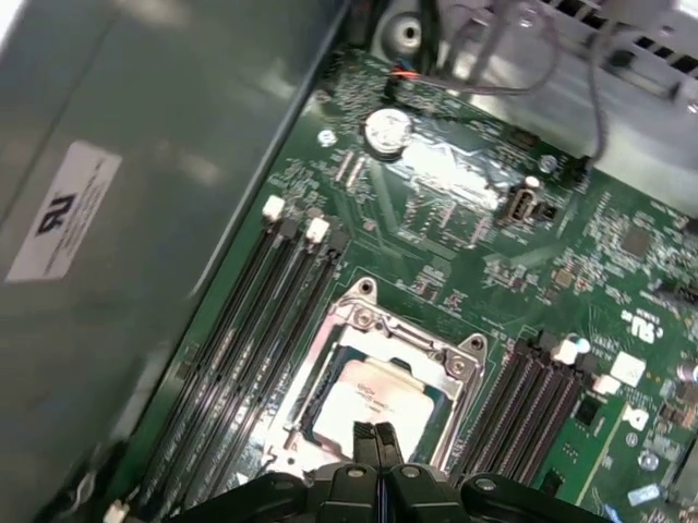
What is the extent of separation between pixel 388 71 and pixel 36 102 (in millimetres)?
159

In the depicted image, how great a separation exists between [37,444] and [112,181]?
8.8 centimetres

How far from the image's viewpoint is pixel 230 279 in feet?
0.637

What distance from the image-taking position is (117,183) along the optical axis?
9.9 centimetres

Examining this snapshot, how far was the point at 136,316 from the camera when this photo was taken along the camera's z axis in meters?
0.146

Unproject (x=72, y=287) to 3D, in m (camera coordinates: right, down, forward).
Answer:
(-0.066, 0.005, 0.102)

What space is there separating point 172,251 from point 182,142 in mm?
44

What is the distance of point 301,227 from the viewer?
7.68 inches

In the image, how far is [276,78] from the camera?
6.27 inches

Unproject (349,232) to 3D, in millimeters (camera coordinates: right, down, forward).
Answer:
(0, -15, 195)

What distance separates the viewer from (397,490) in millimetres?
102

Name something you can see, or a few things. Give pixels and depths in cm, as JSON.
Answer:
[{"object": "cpu cover", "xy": [442, 351], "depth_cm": 19.0}]

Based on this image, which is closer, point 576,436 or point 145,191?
point 145,191

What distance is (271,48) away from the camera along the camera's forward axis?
0.467 feet

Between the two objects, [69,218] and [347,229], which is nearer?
[69,218]

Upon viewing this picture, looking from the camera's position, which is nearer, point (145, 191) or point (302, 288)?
point (145, 191)

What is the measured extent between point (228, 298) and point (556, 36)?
7.96 inches

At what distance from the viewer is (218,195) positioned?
162mm
